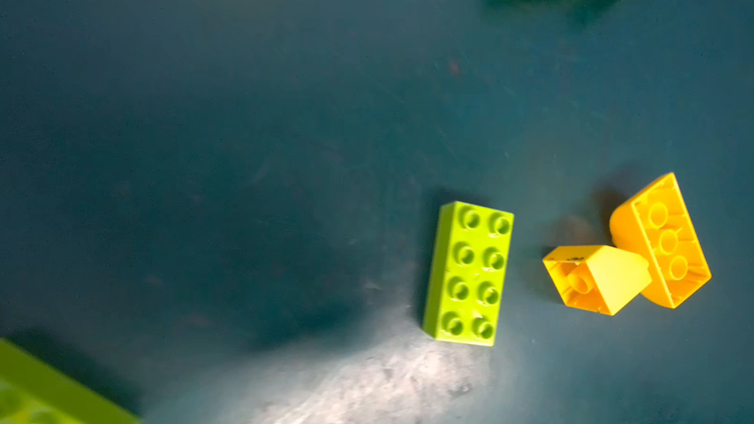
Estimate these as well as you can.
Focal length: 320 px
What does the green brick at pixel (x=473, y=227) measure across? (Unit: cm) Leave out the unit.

3.6

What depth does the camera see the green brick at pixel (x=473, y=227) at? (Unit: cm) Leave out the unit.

15.1

